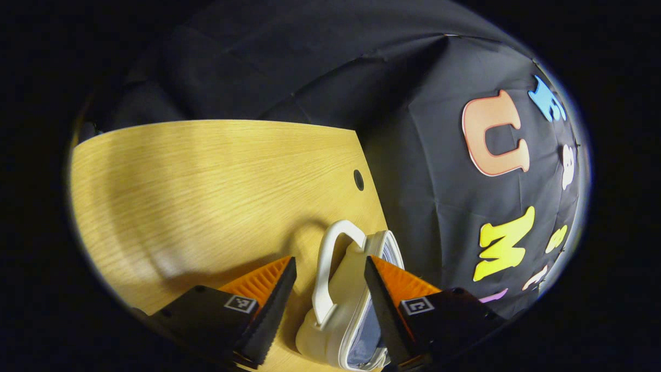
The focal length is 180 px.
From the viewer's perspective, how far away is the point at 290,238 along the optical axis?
6.09 inches

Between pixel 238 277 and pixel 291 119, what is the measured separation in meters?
0.547

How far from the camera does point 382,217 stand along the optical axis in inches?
19.17

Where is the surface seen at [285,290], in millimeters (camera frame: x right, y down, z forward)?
(-31, 80, 94)

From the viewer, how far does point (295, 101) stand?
488 millimetres

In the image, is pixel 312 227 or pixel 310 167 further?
pixel 310 167

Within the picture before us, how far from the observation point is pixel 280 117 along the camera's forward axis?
0.524 meters

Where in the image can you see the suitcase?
(343,310)

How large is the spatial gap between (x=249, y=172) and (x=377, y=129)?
1.381ft

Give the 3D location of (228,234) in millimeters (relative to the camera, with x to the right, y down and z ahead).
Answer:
(-73, 39, 103)

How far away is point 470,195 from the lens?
0.401 meters

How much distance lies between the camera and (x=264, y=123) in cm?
16.2

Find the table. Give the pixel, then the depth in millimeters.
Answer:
(207, 185), 98 millimeters

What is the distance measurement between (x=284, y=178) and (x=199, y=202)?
0.310 ft

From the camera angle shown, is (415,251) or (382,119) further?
(415,251)

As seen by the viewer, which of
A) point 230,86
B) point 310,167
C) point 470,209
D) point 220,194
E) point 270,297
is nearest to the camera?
point 270,297

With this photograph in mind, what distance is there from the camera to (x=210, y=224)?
0.093 metres

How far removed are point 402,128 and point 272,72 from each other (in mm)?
399

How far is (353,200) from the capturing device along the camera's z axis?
322 mm
